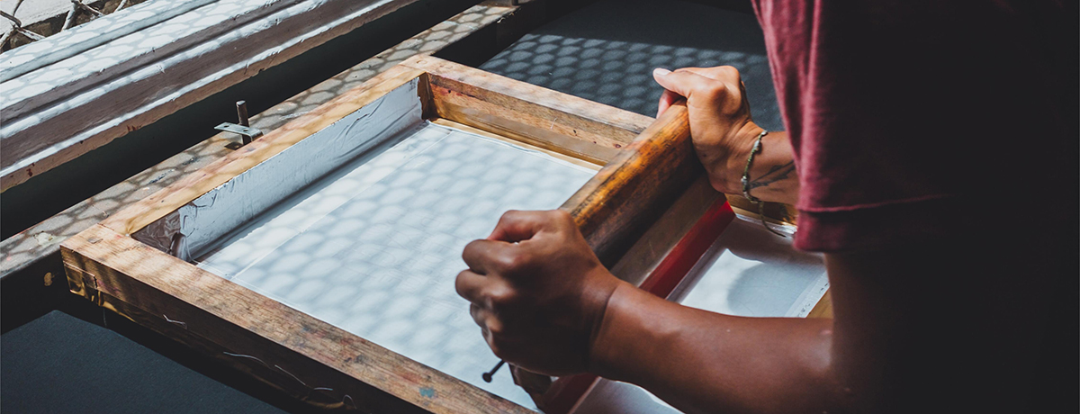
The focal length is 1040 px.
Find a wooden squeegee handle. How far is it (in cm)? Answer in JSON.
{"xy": [636, 184], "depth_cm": 66.8}
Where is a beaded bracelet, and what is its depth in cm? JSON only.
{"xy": [747, 183], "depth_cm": 70.4}
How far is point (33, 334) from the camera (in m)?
0.656
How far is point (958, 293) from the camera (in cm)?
43.2
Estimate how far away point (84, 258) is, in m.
0.648
